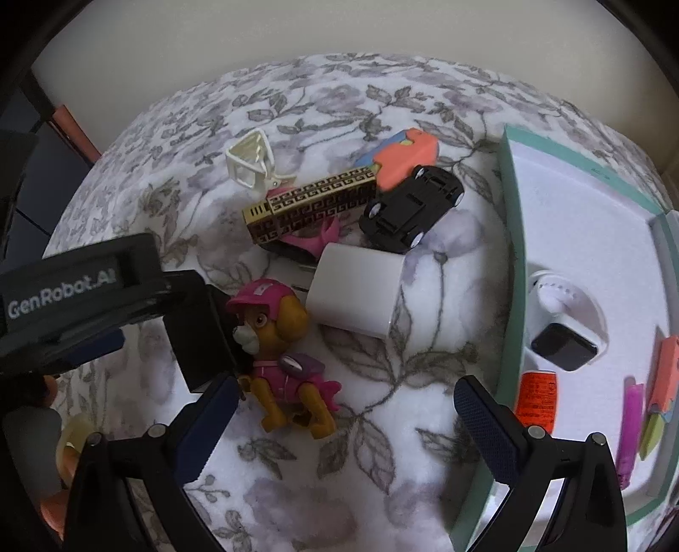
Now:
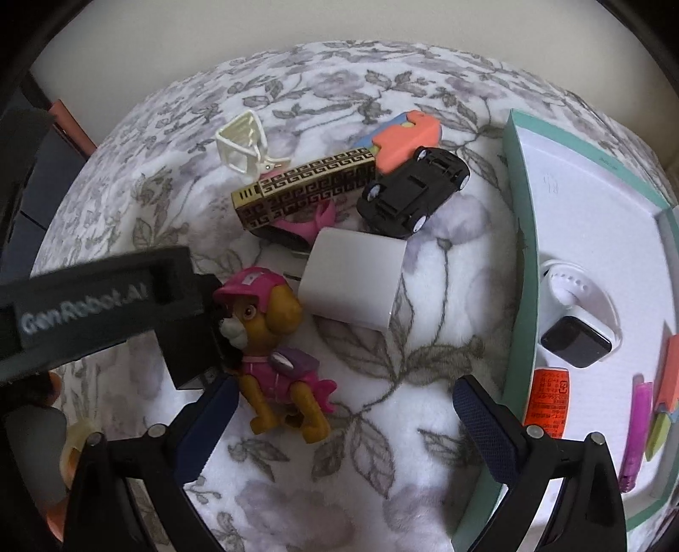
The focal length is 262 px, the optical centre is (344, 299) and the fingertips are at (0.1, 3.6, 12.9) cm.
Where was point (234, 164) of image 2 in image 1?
[241, 179]
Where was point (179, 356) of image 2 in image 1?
[191, 361]
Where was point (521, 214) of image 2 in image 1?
[513, 227]
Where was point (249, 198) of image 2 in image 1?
[259, 215]
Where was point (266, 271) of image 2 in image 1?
[275, 282]
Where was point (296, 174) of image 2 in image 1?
[303, 193]
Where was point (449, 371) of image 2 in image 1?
[444, 375]
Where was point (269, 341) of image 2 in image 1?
[279, 346]
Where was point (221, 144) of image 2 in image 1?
[231, 161]
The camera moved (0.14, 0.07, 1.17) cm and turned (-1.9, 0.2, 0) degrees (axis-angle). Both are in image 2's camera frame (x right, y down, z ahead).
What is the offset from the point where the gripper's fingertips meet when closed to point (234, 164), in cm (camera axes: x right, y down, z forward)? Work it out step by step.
Match in image 1: (241, 179)
Lens distortion: too large to triangulate
Depth by eye ≈ 17.2 cm
Right of the camera ≈ -8.6 cm
Down from the camera ≈ -10.5 cm
From the fingertips = (right, down, depth) − fingertips = (-8.6, -10.5, 17.2) − (0.1, 3.6, 12.9) = (-8.7, -14.1, 4.3) cm
If I closed now, would that point be between the fingertips? no
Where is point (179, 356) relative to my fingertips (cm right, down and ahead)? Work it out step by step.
Match in image 1: (191, 361)
Lens distortion: too large to triangulate
Depth by eye ≈ 10.9 cm
Right of the camera ≈ -8.2 cm
Down from the camera ≈ 2.9 cm
From the fingertips = (right, down, depth) − fingertips = (-8.2, 2.9, 10.9) − (0.1, 3.6, 12.9) = (-8.3, -0.7, -2.0) cm
If I closed now, would that point be between the fingertips? no
